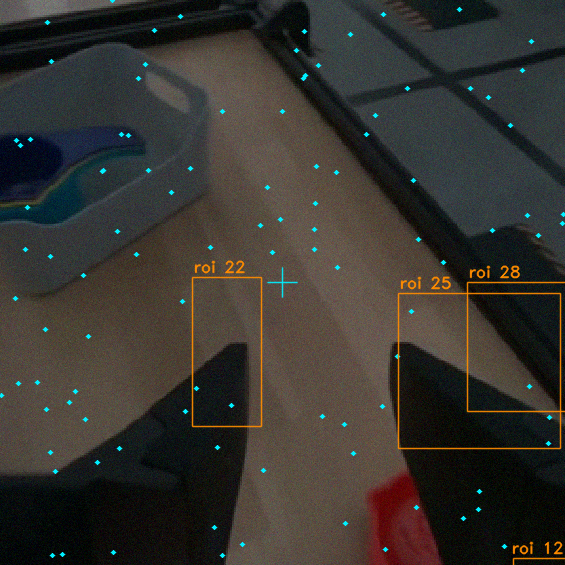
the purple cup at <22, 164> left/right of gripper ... Left.
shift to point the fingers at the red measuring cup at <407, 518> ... Right 5.5 cm / down 14.8 cm.
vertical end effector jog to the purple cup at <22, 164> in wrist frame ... Up 0.4 cm.
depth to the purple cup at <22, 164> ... 39.0 cm.
